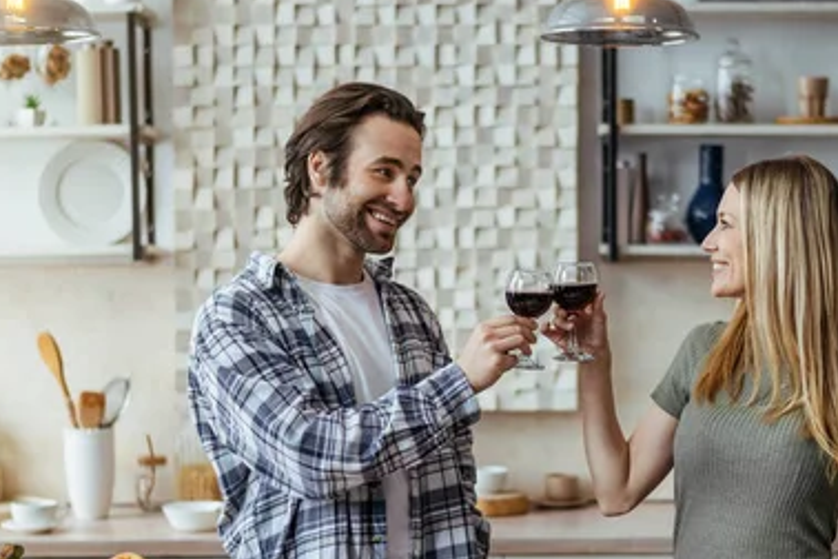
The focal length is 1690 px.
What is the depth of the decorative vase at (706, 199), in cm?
443.4
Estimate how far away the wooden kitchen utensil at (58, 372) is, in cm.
441.4
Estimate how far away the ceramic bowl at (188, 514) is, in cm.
412.9
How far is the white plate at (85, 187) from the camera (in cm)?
459.4
